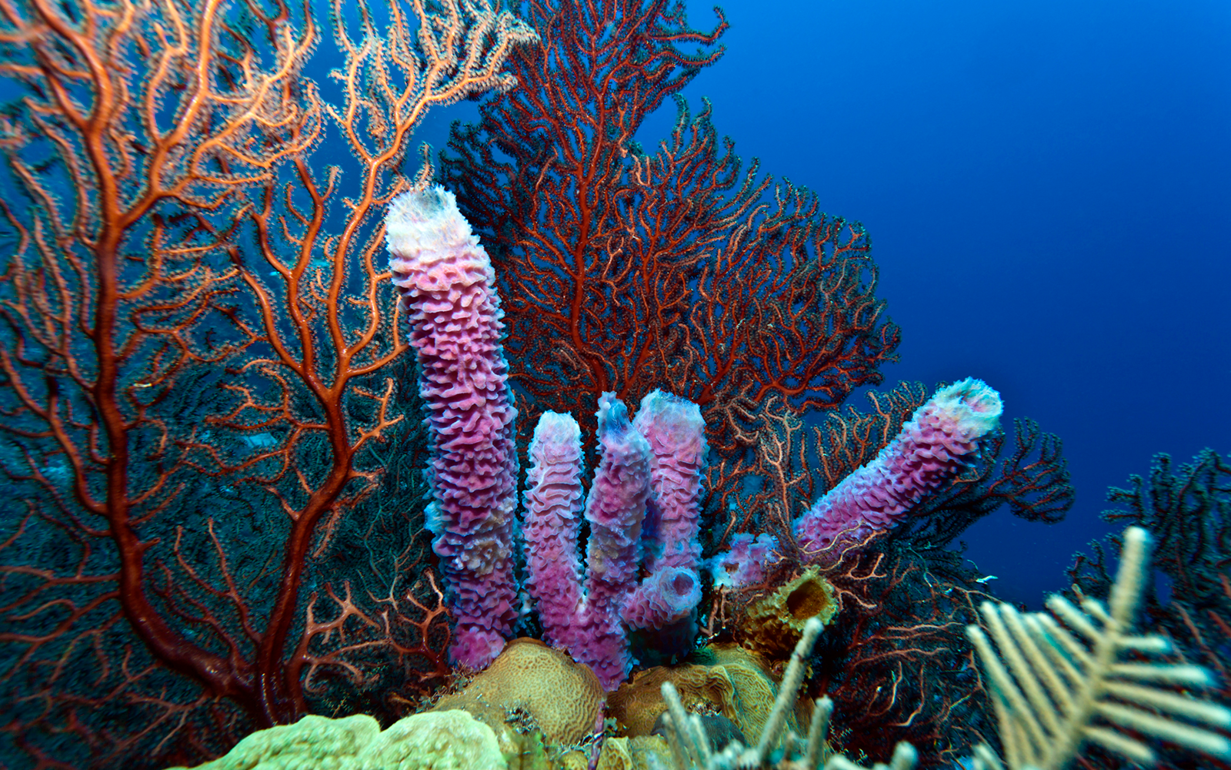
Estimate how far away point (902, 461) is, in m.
0.738
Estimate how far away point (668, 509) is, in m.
0.718
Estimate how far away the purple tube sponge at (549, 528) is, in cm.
66.8
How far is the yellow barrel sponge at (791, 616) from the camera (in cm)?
68.5
